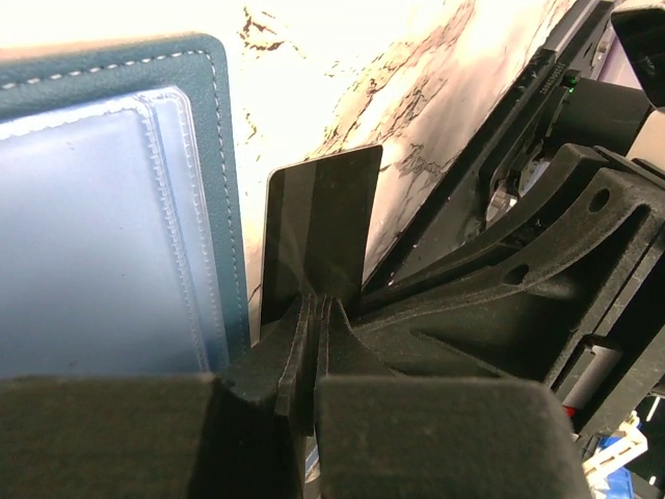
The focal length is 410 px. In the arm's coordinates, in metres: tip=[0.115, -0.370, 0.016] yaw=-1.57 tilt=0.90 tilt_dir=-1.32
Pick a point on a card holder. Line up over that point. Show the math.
Card holder: at (123, 265)
Where the gripper would land: (303, 297)
Offset right in the image ≈ -0.057 m
Offset up in the image ≈ 0.060 m
Image right, in the arm's axes = (cos(yaw), sin(yaw)) = (cos(-1.57), sin(-1.57)) = (0.001, -1.000)
Image up, in the arm's axes = (-sin(yaw), cos(yaw)) = (1.000, 0.001)
Move = offset right × image right + offset up × image up = -0.057 × (0.001, -1.000) + 0.060 × (1.000, 0.001) = (0.060, 0.057) m
New position = tip + move = (0.115, -0.370) + (0.060, 0.057) = (0.175, -0.313) m
Length of the move = √(0.060² + 0.057²) = 0.083 m
Lined up before the move (within 0.02 m)? 0.083 ≥ 0.02, so no
